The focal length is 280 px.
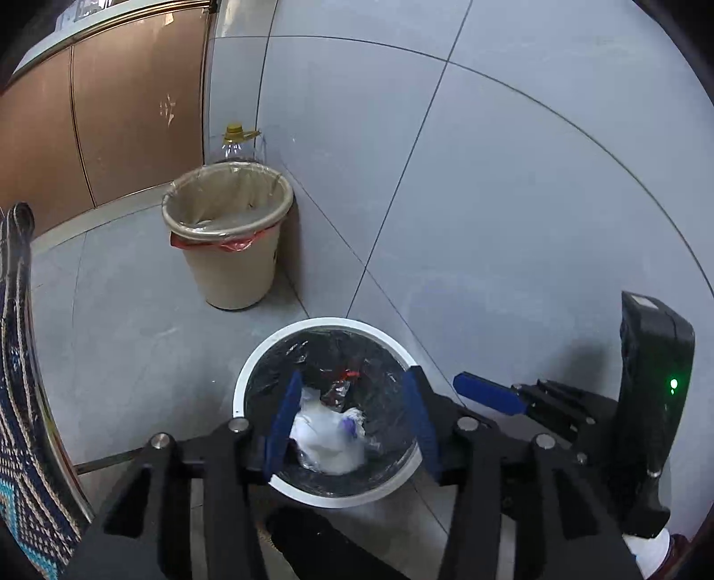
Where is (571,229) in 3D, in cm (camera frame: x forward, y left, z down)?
(15.0, -16.1, -5.2)

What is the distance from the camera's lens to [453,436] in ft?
0.243

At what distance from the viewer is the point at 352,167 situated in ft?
1.152

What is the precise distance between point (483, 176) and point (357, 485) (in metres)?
0.362

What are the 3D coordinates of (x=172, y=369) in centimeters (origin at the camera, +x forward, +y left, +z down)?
(50.7, 40.9, 15.6)

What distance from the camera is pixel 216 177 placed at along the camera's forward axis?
53.9 cm

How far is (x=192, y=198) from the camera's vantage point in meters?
0.517

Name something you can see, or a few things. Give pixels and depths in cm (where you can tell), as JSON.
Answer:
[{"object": "beige bin", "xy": [228, 237], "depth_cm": 41.5}, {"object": "clear bottle", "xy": [234, 142]}, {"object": "grey tile floor", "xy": [134, 339], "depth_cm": 51.3}]

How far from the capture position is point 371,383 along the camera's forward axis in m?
0.416

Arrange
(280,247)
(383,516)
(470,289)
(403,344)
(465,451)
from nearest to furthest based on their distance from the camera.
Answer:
(465,451) < (470,289) < (403,344) < (383,516) < (280,247)

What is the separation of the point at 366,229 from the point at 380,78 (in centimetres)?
20.8

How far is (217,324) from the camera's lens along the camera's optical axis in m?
0.606

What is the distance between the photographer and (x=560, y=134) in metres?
0.127

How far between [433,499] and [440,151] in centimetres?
61.2

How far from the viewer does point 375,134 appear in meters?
0.289

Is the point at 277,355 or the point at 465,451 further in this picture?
the point at 277,355

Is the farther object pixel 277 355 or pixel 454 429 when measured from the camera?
pixel 277 355

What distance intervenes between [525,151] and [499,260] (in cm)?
10.0
